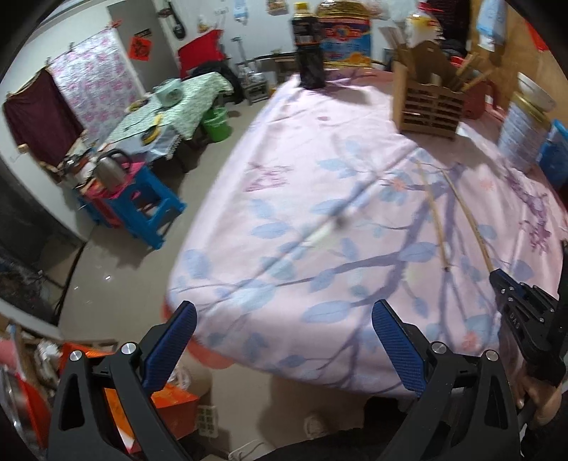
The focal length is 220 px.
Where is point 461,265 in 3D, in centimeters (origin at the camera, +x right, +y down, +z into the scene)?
(22.4, 3.1, 21.0)

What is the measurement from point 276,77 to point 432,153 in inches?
101.80

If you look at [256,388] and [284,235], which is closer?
[284,235]

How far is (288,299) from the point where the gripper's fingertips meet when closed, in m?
0.10

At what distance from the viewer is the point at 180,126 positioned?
1.27 meters

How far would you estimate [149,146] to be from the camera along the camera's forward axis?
1.11 m

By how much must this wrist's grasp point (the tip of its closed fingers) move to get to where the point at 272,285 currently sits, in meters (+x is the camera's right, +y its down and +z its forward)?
(-0.013, 0.014, 0.106)

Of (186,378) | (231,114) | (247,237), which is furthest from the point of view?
(231,114)

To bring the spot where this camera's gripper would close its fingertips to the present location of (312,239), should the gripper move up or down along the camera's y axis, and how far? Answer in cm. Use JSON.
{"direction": "up", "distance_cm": 3.7}

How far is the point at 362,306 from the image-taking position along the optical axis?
0.685ft

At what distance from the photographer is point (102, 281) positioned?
4.069ft

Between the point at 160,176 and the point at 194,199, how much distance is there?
0.60m

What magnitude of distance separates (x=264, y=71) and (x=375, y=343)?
9.753 feet

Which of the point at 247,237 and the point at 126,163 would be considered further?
the point at 126,163

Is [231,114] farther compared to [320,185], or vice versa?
[231,114]

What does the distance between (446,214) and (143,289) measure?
1.48 metres

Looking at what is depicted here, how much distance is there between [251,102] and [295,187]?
2.33 meters

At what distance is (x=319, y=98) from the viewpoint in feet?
1.50

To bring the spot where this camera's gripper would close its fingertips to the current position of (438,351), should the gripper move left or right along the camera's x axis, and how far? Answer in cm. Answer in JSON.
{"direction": "right", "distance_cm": 6.0}

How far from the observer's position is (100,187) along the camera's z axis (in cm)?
98.1

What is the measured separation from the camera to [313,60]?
420 millimetres

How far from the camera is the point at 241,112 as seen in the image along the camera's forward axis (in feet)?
6.53

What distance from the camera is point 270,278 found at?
0.793ft

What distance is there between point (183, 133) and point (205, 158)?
1.178ft

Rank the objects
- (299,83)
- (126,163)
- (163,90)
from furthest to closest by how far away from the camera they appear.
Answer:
(163,90)
(126,163)
(299,83)

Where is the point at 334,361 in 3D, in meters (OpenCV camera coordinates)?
(0.048, 0.119, 0.187)

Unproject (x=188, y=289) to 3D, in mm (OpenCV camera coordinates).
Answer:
(-116, 58, 240)
